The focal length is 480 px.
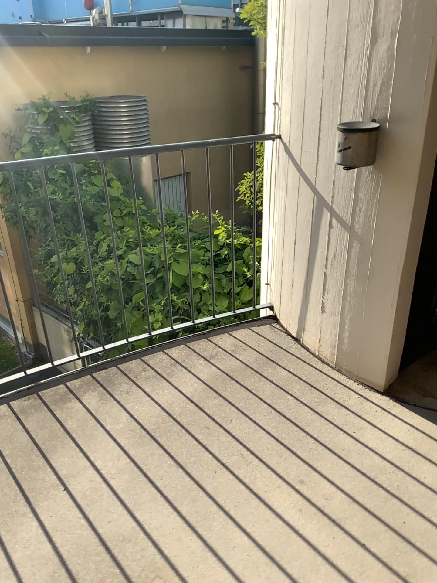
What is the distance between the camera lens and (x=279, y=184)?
8.13 ft

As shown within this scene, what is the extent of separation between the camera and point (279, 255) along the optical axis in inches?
101

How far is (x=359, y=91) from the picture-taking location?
186cm

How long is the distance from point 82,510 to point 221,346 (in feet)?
3.68

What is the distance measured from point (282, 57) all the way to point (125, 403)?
175cm

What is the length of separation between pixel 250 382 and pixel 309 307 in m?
0.49

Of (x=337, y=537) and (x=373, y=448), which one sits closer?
(x=337, y=537)

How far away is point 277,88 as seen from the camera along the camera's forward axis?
7.69ft

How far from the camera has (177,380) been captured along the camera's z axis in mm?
2318

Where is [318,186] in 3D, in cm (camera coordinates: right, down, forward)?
(45, -47, 219)

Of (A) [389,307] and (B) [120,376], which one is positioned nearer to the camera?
(A) [389,307]

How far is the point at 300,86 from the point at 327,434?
151cm

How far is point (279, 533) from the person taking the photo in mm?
1584

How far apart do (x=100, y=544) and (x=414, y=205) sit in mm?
1634

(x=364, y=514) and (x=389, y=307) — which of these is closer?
(x=364, y=514)

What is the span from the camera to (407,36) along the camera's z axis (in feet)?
5.40

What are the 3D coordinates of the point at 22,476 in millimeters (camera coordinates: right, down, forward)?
(-735, 695, 1808)

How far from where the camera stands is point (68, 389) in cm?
225

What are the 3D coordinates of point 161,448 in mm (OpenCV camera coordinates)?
(-230, 631, 1923)

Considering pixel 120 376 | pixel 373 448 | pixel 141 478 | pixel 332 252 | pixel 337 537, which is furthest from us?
pixel 120 376

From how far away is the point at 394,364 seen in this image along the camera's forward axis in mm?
2189

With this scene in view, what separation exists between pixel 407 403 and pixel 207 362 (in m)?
0.95

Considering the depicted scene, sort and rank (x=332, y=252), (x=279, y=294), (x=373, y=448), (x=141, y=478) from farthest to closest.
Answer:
(x=279, y=294) > (x=332, y=252) > (x=373, y=448) > (x=141, y=478)
